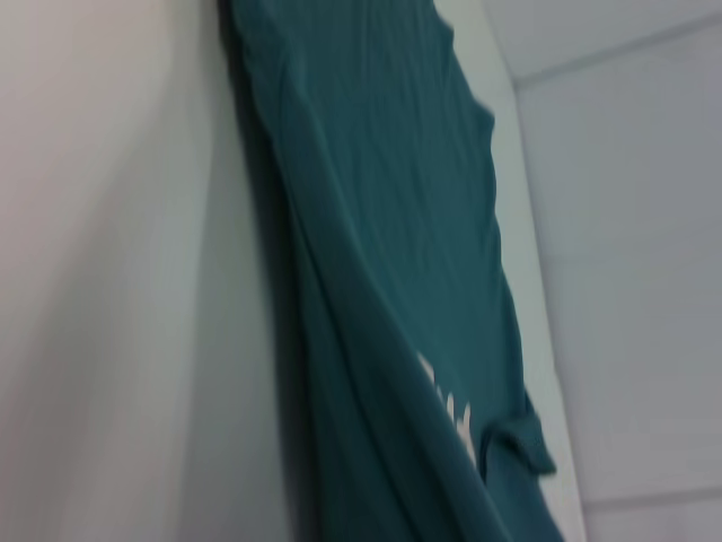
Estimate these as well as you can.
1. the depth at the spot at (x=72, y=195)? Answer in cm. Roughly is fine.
21 cm.
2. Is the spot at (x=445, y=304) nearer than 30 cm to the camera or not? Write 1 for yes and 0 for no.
0
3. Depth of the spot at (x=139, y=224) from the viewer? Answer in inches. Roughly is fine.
9 in.
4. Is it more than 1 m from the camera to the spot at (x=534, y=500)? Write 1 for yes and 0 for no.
0
